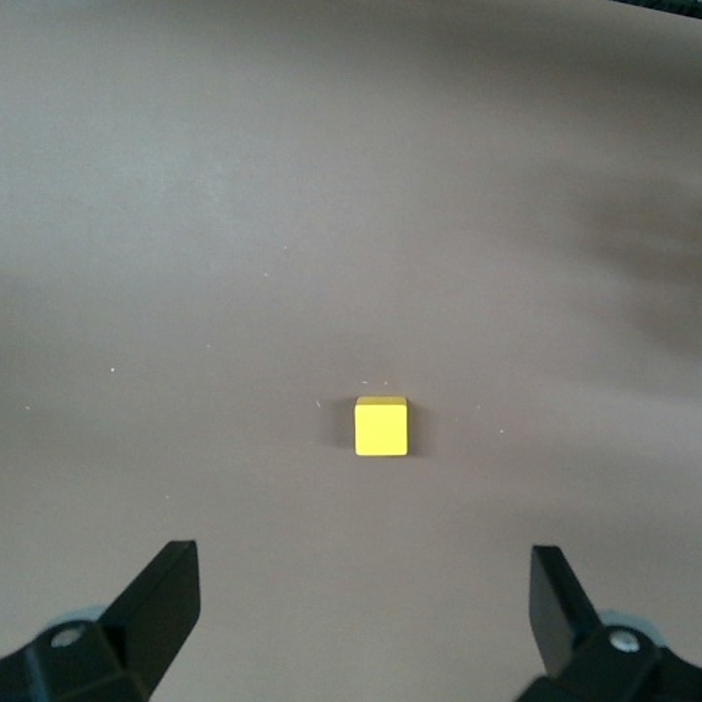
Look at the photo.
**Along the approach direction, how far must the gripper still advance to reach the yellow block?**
37.5 cm

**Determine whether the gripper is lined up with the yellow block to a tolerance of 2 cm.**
no

